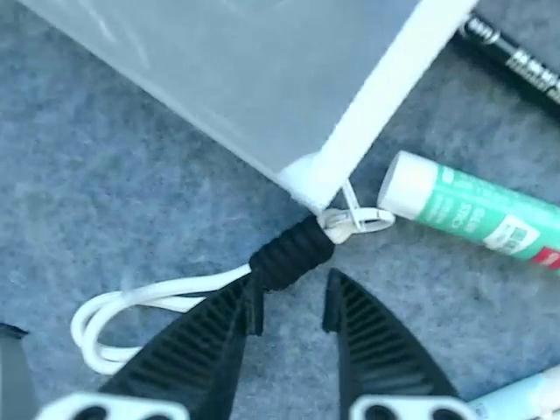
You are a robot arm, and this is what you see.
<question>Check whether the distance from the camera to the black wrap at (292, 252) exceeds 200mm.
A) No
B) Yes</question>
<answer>A)</answer>
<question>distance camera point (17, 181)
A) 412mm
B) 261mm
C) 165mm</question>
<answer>C)</answer>
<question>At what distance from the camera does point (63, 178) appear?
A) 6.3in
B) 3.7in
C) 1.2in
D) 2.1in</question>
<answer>A)</answer>
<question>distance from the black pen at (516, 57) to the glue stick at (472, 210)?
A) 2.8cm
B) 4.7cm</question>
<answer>B)</answer>
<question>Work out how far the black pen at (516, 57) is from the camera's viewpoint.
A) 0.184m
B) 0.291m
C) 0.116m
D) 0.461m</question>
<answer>C)</answer>
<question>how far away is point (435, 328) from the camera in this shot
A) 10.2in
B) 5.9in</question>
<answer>B)</answer>
